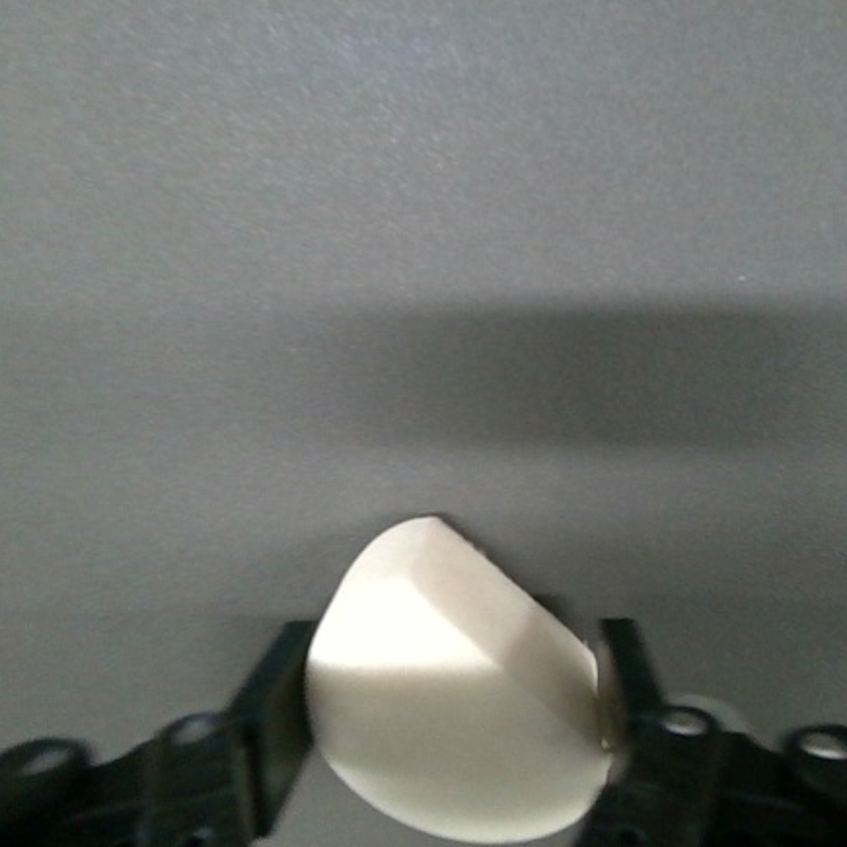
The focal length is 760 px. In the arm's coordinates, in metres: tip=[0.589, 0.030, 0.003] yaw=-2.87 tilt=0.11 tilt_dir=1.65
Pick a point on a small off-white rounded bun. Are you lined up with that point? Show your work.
Small off-white rounded bun: pixel (448, 715)
Spot straight below the gripper: (463, 688)
Offset right in the image: about 0.000 m
Offset up in the image: about 0.011 m (as if seen from straight overhead; perspective puts the point's pixel below the landing spot)
Image right, in the arm's axes = (cos(yaw), sin(yaw)) = (cos(-2.87), sin(-2.87)) = (-0.963, -0.268)
Image up, in the arm's axes = (-sin(yaw), cos(yaw)) = (0.268, -0.963)
Move = offset right * image right + offset up * image up = 0.000 * (-0.963, -0.268) + 0.011 * (0.268, -0.963) = (0.003, -0.011) m
Goal = tip + move = (0.589, 0.030) + (0.003, -0.011) = (0.592, 0.019) m
Distance to move = sqrt(0.003^2 + (-0.011)^2) = 0.011 m
Lined up (within 0.02 m)? 0.011 < 0.02, so yes
